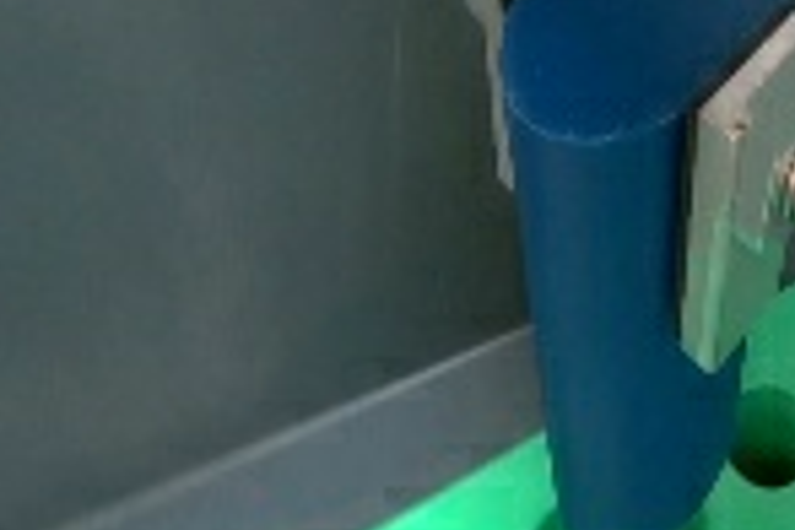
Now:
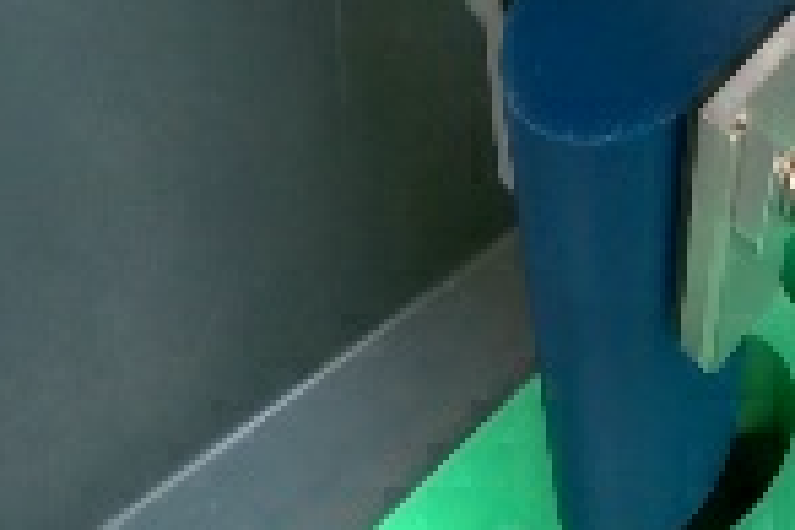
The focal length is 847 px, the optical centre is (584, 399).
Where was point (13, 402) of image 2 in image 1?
[110, 372]
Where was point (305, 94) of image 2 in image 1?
[362, 175]
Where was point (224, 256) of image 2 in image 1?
[284, 292]
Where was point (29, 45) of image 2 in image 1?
[144, 110]
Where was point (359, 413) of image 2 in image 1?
[381, 445]
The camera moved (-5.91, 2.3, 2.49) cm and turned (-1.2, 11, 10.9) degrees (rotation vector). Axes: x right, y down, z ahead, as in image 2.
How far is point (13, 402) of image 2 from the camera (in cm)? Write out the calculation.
Match in image 1: (110, 372)
Lens distortion: small
With the camera's turn undone = (110, 372) rotated by (1.2, -11, -10.9) degrees = (-129, 469)
Disparity in x = -129 - 13 = -142 px
Pixels from centre = -129 - 584 = -713 px
Depth = (focal length * move right - pixels from centre * move ahead) / disparity = (847 * (-5.91) - (-713) * 2.49) / (-142) = (-5005.77 - (-1775.37)) / (-142) = -3230.4 / (-142) = 22.7 cm
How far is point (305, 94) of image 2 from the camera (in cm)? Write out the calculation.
Match in image 1: (362, 175)
Lens distortion: small, but non-square pixels can throw off triangulation
Depth ~ 24.2 cm
